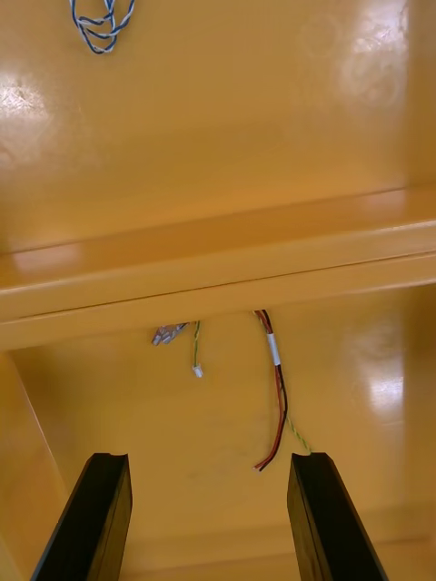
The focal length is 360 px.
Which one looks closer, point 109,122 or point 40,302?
point 40,302

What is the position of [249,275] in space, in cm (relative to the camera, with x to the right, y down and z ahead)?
(1.7, -0.7, 16.0)

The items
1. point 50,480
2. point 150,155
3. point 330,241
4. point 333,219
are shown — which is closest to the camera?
point 330,241

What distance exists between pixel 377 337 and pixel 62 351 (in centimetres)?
21.6

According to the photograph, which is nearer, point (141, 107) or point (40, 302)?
point (40, 302)

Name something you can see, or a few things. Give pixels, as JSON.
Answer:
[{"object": "spare red-yellow cable", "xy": [279, 391]}]

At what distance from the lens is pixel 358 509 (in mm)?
303

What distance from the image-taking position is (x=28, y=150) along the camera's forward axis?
0.198 m

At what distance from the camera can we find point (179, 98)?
0.625 feet

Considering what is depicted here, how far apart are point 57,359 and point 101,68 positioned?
181 mm

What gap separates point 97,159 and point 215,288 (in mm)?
105

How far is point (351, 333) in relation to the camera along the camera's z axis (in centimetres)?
24.5

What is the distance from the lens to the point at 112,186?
0.206 meters

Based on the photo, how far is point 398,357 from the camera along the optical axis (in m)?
0.252

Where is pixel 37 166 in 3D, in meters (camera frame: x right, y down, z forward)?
(-0.097, -0.070, 0.201)

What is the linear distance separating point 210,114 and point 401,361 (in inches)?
8.20

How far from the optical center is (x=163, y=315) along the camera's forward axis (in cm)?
16.5

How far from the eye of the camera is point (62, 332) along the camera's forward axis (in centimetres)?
16.7
